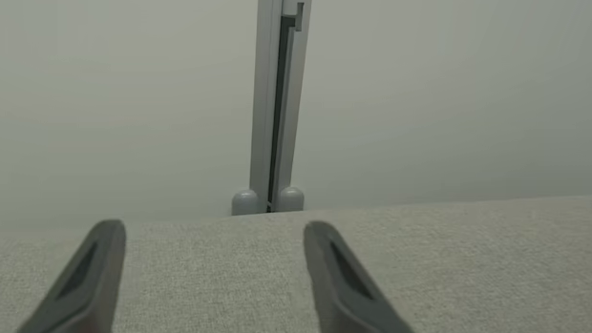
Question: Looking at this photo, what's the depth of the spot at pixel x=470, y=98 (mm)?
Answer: 725 mm

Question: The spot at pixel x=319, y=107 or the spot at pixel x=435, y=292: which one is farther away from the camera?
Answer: the spot at pixel x=319, y=107

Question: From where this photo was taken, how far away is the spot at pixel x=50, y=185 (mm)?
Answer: 614 mm

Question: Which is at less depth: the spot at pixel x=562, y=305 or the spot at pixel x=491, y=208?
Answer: the spot at pixel x=562, y=305

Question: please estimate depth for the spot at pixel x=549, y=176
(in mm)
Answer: 826 mm

